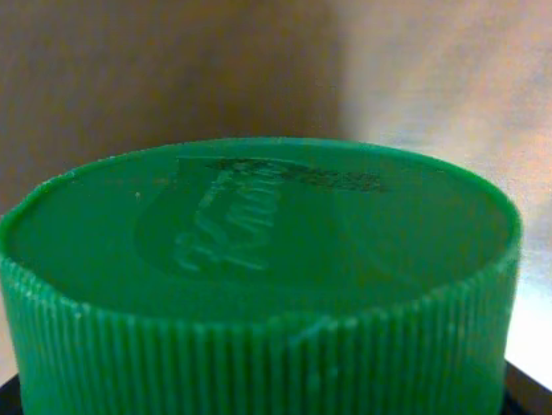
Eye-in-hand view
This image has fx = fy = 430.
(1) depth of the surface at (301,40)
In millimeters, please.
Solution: 89 mm
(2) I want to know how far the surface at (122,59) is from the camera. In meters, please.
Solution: 0.086 m
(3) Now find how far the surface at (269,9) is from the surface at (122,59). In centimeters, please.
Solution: 3.2 cm
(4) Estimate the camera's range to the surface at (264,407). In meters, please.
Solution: 0.046 m
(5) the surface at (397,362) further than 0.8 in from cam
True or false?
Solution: true
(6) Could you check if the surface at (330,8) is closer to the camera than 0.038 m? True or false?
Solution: false
